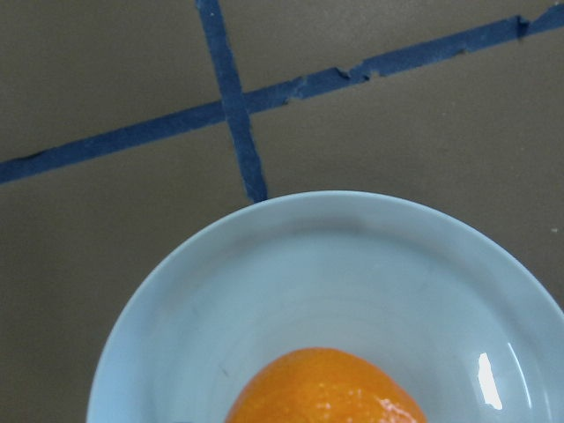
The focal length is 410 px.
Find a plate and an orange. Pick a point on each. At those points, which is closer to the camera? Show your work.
Plate: at (381, 278), depth ≈ 16.4 cm
Orange: at (314, 385), depth ≈ 13.3 cm
Depths: 13.3 < 16.4
Answer: orange
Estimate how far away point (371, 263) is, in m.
0.164
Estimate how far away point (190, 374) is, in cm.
16.8
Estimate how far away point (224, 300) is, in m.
0.168
